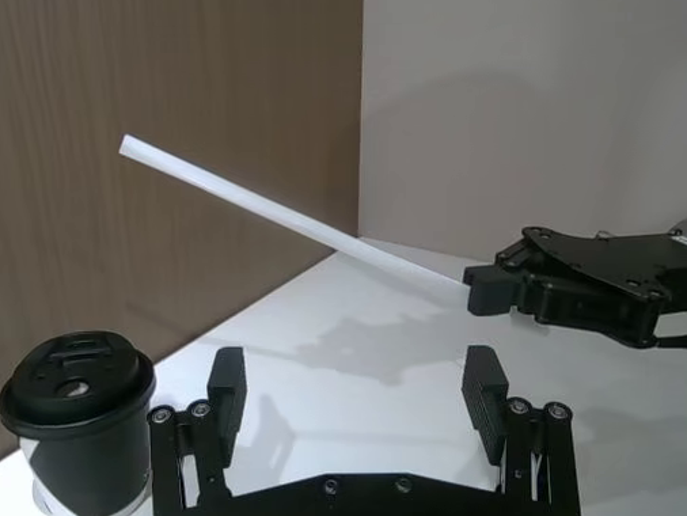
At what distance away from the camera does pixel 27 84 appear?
0.359 metres

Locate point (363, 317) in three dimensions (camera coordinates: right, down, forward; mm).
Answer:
(23, 69, 625)

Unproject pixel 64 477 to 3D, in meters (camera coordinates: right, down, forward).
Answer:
(-0.166, 0.131, 0.314)

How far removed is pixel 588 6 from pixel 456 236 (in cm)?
32.7

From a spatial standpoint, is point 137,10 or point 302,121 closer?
point 137,10

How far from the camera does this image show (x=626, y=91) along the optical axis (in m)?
0.576

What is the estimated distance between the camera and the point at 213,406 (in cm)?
16.1

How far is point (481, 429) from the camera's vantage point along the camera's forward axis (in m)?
0.164

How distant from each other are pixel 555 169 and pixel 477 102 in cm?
12.6

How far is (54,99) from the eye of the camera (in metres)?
0.377

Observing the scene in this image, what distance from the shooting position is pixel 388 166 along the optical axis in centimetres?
77.9

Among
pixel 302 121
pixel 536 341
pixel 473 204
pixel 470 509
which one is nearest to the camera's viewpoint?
pixel 470 509

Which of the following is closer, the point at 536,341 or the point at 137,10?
the point at 137,10

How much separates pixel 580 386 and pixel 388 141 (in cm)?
41.2

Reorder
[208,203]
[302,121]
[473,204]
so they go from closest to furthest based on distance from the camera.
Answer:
[208,203] → [302,121] → [473,204]

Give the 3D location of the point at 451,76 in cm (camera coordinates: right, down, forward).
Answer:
(13.5, -22.8, 67.0)

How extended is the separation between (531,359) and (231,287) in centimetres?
33.2

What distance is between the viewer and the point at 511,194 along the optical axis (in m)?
0.696

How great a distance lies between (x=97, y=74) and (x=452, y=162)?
462mm

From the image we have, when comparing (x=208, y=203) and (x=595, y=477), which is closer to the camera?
(x=595, y=477)

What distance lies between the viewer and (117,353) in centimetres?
33.8

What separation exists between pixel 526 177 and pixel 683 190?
0.559ft

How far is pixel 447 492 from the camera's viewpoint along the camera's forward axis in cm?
13.2
